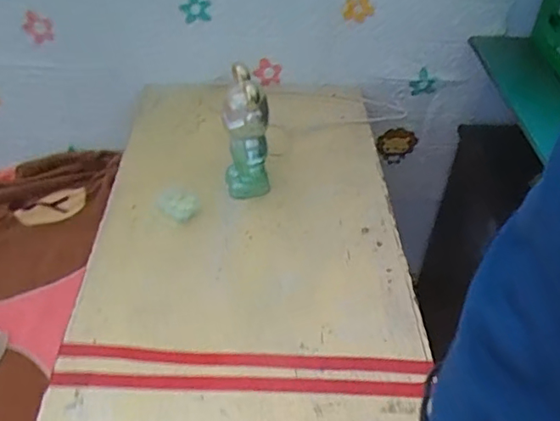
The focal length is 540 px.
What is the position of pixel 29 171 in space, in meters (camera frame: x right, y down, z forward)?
(-0.507, -0.080, 1.102)

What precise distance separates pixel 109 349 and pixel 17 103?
2.128 ft

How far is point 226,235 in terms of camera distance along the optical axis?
0.707 meters

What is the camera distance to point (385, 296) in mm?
648

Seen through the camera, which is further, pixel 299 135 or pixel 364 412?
pixel 299 135

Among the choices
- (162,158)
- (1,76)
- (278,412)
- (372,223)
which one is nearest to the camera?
(278,412)

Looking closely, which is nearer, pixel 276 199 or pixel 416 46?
pixel 276 199

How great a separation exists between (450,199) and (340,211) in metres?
0.476

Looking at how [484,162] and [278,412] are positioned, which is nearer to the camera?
[278,412]

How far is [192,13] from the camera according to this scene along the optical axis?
3.106 feet

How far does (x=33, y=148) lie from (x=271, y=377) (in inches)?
31.49

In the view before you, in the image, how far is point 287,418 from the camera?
530 millimetres

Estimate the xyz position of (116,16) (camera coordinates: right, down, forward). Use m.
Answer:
(-0.247, -0.293, 0.824)

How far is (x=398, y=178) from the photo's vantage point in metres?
1.170

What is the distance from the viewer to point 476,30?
969 mm

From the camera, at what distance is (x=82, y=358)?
57.1cm

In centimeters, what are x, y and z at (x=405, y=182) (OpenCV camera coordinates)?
(27.1, -6.0, 118.0)

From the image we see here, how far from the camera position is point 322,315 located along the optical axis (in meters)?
0.618

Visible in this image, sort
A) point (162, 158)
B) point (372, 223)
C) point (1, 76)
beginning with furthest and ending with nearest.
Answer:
point (1, 76)
point (162, 158)
point (372, 223)

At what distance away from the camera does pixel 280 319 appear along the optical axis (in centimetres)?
61.7

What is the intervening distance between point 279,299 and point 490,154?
589mm

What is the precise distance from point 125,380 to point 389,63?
730mm

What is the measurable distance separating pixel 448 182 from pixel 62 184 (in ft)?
2.604
